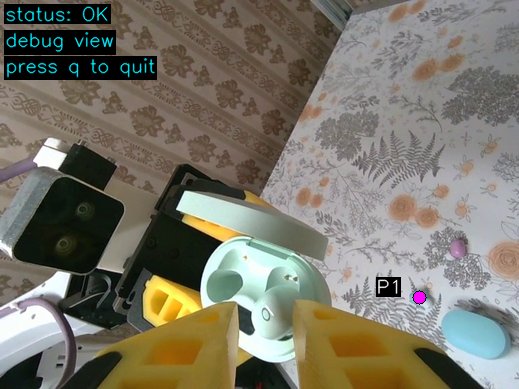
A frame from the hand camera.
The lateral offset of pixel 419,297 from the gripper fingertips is 196 millimeters right.
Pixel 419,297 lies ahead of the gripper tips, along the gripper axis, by 228 millimeters.
